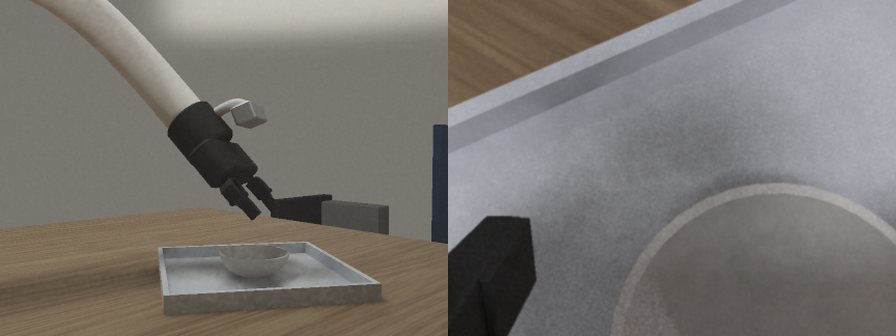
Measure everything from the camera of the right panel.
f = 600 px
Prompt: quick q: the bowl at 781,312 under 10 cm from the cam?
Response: no

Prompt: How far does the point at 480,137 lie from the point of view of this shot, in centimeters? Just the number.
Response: 20.1

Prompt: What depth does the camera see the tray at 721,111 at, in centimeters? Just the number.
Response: 20.3

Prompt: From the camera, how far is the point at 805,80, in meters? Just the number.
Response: 0.206

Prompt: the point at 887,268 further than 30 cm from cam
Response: no

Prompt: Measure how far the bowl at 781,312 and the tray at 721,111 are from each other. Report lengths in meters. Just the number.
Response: 0.069

